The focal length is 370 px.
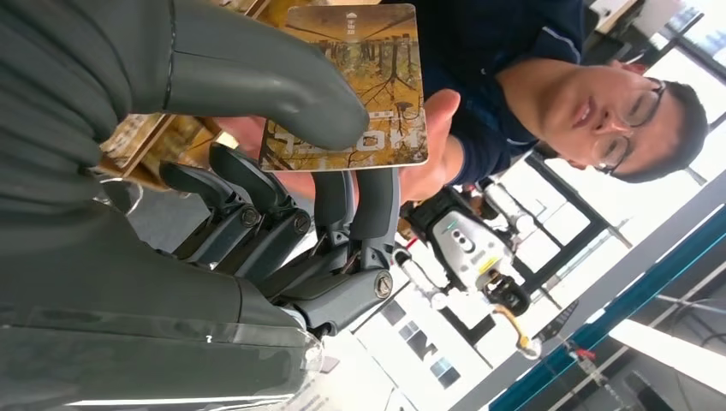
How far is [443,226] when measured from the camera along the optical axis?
1974mm

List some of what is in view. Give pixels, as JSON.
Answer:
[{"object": "yellow-brown card", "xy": [354, 81]}]
